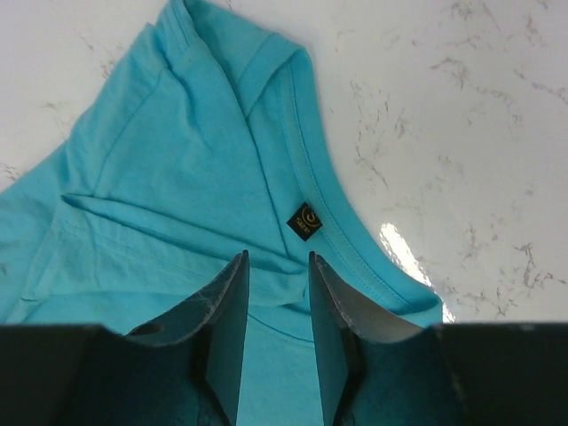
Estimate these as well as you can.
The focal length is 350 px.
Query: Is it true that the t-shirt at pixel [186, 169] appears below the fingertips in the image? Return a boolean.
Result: false
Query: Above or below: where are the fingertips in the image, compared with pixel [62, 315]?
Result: above
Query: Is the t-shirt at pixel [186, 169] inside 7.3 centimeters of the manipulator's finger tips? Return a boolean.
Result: false
